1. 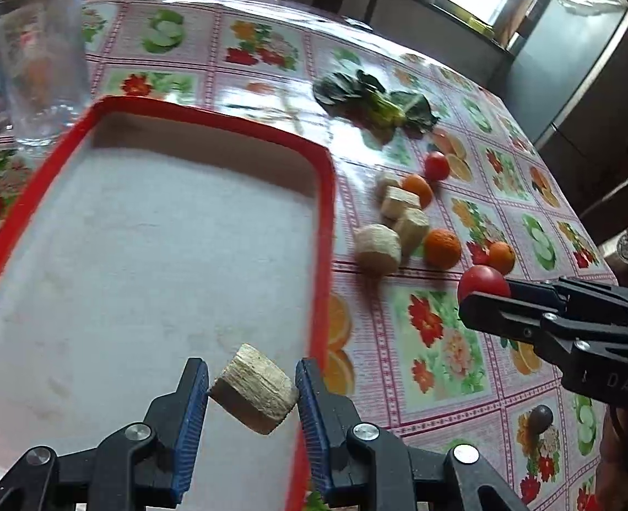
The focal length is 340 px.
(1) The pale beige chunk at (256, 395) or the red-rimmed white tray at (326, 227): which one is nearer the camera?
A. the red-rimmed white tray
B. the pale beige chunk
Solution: B.
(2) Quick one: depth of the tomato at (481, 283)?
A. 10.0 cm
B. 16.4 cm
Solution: B.
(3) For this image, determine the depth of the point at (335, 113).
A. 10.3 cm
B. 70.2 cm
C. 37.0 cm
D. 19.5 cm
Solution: C.
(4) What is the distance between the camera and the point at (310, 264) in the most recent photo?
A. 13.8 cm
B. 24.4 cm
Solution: B.
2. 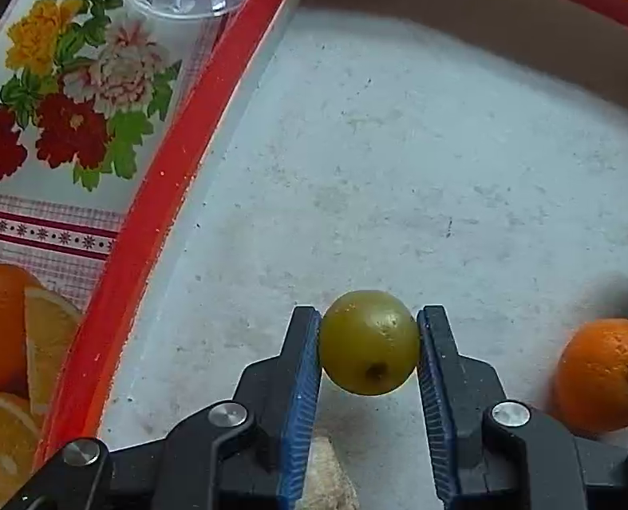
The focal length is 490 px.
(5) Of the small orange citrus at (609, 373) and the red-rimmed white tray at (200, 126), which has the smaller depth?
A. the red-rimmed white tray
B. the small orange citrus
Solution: B.
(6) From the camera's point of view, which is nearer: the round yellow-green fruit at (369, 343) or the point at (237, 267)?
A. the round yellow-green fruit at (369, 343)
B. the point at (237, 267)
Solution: A.
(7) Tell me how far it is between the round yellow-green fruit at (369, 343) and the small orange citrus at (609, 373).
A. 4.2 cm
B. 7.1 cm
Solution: B.
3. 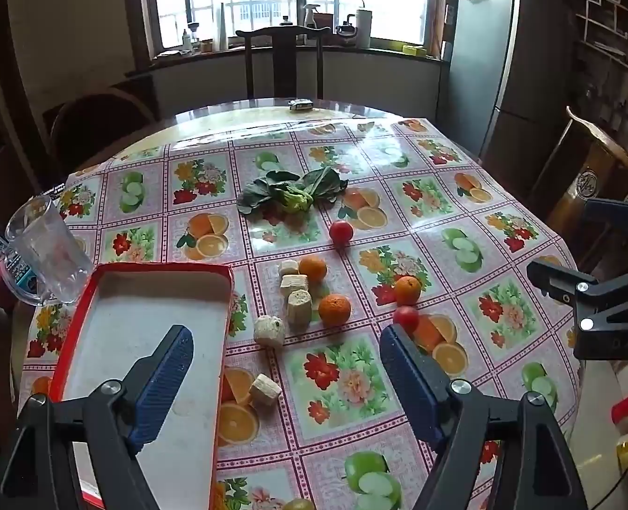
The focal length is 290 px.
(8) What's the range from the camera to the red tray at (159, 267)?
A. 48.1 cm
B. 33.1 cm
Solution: B.
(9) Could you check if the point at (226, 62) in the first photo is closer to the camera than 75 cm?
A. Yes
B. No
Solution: A.
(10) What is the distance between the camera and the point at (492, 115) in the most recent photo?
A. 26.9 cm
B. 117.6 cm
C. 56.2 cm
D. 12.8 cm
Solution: B.
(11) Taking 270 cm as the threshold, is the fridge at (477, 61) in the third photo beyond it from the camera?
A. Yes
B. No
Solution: B.
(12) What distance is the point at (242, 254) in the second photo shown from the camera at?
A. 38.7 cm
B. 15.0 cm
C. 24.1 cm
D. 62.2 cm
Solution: B.
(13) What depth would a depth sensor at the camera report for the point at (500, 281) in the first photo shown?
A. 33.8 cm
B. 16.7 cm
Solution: B.
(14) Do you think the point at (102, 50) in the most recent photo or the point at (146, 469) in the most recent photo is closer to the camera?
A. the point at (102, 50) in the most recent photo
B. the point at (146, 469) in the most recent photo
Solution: B.
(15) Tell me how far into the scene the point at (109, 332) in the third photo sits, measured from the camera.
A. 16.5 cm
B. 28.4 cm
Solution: B.
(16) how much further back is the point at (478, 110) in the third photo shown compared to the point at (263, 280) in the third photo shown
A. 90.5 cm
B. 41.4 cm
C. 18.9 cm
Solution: A.
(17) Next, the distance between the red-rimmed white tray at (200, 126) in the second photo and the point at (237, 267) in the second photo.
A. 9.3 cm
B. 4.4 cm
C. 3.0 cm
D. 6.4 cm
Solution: B.
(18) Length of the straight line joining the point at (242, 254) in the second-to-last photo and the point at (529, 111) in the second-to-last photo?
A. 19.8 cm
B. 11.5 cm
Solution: B.
